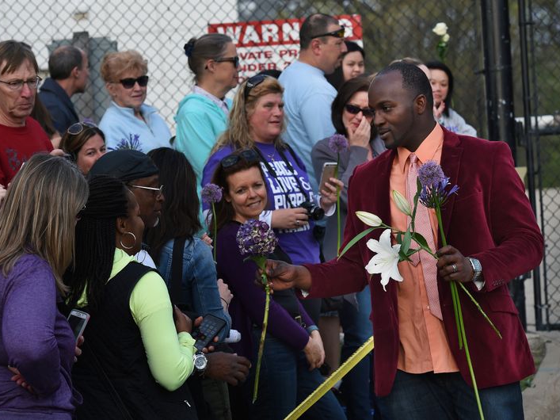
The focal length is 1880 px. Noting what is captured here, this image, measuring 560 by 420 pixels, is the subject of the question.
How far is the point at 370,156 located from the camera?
1168 centimetres

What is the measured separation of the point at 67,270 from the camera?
21.4ft

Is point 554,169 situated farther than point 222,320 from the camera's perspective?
Yes

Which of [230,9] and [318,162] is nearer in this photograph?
[318,162]

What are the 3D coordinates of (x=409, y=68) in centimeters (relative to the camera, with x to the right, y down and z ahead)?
(49, -53, 705)

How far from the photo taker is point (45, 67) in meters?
18.6

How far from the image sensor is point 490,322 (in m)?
6.47

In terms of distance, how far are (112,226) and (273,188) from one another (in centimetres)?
355

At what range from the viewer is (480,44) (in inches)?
568

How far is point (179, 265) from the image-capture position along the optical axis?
26.3 ft

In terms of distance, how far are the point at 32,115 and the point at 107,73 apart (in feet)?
2.86

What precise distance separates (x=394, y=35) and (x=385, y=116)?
23.2 metres

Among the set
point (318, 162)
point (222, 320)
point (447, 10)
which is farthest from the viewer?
point (447, 10)

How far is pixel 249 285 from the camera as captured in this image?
347 inches

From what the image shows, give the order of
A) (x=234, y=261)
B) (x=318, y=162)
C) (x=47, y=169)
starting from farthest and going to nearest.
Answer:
1. (x=318, y=162)
2. (x=234, y=261)
3. (x=47, y=169)

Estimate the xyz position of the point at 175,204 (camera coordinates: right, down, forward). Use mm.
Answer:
(-467, -27, 8383)

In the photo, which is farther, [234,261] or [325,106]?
[325,106]

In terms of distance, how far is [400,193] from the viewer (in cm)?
691

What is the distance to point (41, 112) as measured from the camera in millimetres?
11711

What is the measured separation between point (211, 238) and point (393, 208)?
2.37 m

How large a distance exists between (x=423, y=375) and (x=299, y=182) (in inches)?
142

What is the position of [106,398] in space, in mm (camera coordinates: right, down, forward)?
(-595, 646, 6445)

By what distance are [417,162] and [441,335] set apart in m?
0.66
